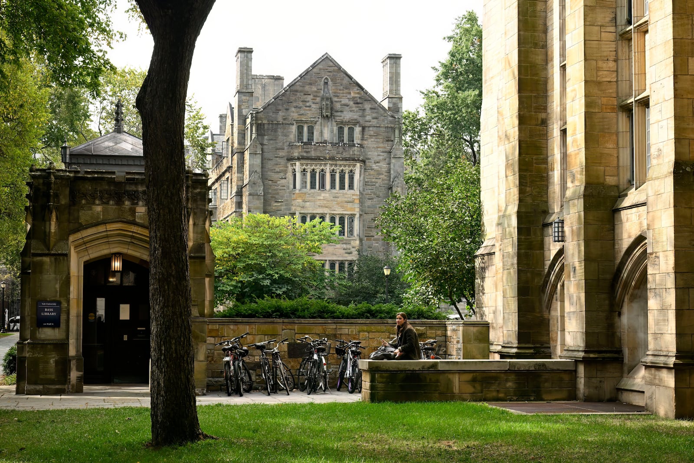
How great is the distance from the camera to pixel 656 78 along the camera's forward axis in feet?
42.6

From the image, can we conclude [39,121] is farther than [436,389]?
Yes

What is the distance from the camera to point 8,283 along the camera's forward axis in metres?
69.0

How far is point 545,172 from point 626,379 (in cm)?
561

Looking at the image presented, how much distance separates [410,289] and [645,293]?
655 inches

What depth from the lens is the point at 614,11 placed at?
15.3m

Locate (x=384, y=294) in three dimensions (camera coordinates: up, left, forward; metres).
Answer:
(-3.65, -2.18, 46.59)

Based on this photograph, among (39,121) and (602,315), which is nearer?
(602,315)

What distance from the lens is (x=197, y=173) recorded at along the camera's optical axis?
17203mm

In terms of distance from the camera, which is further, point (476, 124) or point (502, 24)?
point (476, 124)

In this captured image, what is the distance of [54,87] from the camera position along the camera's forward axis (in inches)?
1726

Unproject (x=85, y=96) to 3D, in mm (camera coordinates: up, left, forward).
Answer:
(7632, 14810, 45469)

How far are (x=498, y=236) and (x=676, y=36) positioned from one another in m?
8.11

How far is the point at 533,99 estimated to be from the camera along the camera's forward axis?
18.6 meters

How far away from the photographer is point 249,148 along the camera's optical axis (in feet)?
169

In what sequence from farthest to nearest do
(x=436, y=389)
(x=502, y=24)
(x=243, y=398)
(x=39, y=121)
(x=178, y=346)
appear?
1. (x=39, y=121)
2. (x=502, y=24)
3. (x=243, y=398)
4. (x=436, y=389)
5. (x=178, y=346)

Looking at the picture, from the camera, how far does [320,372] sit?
57.4 feet

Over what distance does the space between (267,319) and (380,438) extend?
9498 millimetres

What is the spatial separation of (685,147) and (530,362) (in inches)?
175

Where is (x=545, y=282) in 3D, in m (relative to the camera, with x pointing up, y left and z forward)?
(-1.13, -4.40, 17.80)

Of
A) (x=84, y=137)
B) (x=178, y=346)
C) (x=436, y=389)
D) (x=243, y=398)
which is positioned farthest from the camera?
(x=84, y=137)

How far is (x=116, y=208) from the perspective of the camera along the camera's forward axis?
54.7ft

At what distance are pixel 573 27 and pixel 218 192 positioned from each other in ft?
168
